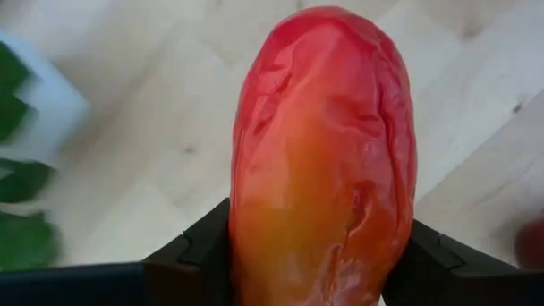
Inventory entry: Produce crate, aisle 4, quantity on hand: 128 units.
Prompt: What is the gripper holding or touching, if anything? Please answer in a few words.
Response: A shiny red-orange oval item

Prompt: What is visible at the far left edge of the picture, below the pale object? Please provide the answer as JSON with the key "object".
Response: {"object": "green leaves"}

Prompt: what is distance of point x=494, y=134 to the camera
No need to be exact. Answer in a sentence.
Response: Point x=494, y=134 sits 17 centimeters from the camera.

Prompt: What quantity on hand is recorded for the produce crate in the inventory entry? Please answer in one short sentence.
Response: The recorded quantity on hand is 128 units.

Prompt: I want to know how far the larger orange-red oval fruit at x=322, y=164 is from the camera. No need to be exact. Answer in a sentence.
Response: The larger orange-red oval fruit at x=322, y=164 appears at a camera distance of 6 centimeters.

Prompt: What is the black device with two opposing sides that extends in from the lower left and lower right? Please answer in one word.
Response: Gripper

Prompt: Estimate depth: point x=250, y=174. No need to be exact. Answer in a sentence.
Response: From the viewpoint of this photo, point x=250, y=174 is 7 centimeters away.

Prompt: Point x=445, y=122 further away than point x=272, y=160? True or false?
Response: True

